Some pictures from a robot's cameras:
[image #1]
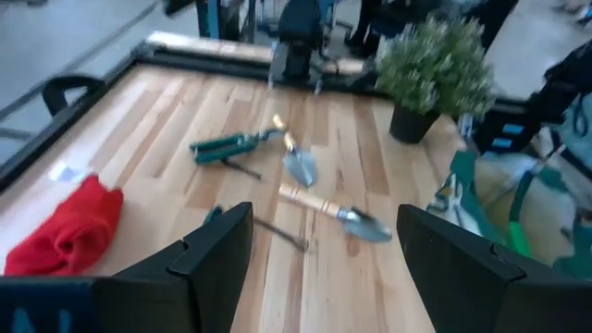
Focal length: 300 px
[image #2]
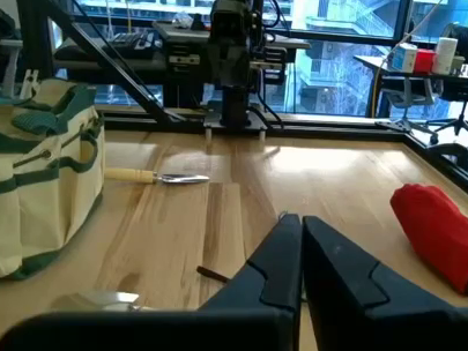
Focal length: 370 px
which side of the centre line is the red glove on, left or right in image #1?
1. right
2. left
2
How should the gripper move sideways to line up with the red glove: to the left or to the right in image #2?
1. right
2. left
1
